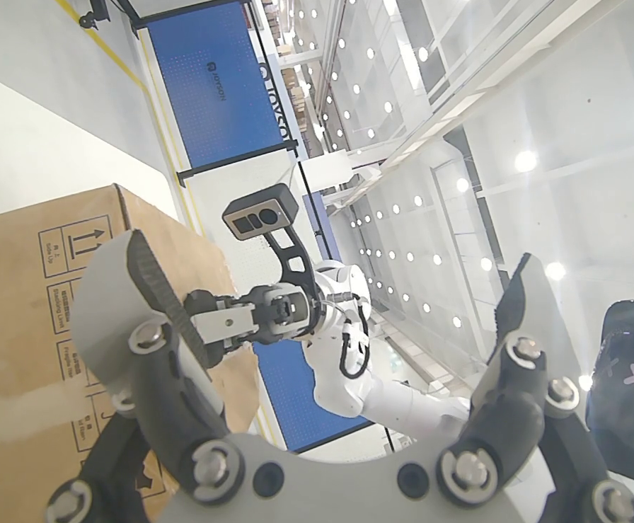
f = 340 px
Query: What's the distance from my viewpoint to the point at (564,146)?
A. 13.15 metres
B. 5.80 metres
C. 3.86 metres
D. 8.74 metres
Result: C
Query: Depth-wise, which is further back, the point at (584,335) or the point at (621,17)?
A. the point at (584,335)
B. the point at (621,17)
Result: A
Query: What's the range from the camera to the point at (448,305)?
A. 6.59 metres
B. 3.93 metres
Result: A
